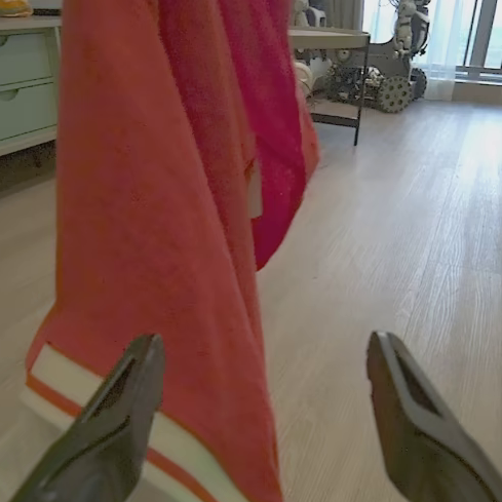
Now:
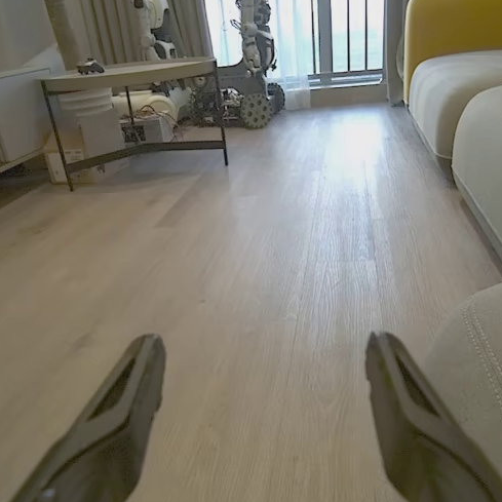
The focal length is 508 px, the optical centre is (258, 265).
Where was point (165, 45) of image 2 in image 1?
[317, 12]
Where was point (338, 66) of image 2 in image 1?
[491, 61]
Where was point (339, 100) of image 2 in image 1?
[484, 97]
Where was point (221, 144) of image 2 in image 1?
[354, 122]
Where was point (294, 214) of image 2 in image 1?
[418, 208]
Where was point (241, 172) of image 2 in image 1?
[369, 155]
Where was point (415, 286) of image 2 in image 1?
out of view
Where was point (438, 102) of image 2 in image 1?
out of view
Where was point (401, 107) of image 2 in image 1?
out of view
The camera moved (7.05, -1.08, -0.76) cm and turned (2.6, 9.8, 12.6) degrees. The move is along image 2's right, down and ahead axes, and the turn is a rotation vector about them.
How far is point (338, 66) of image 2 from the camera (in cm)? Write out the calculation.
In image 1: (491, 61)
Lens distortion: small
Corrected for the turn = (491, 61) rotated by (-2.6, -9.8, -12.6) degrees = (347, 64)
Disparity in x = 347 − 338 = 9 px, too small to triangulate
Depth ≈ 386.3 cm
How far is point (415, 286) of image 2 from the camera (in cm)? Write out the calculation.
In image 1: out of view, so can't triangulate
Depth ≈ 120.3 cm
